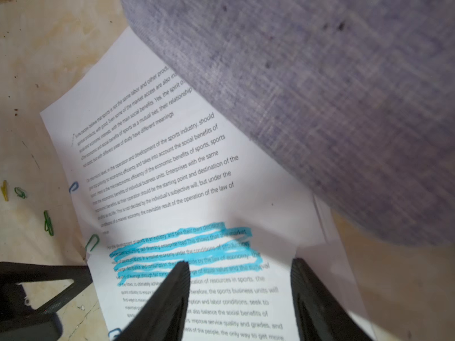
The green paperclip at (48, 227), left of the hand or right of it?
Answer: left
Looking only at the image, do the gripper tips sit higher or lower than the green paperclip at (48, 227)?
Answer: lower
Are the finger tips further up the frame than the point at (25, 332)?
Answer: yes
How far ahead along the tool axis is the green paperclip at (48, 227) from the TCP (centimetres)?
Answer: 10.4
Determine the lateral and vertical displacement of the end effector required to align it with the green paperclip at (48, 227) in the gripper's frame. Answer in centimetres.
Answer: 22.0 to the left, 6.7 down
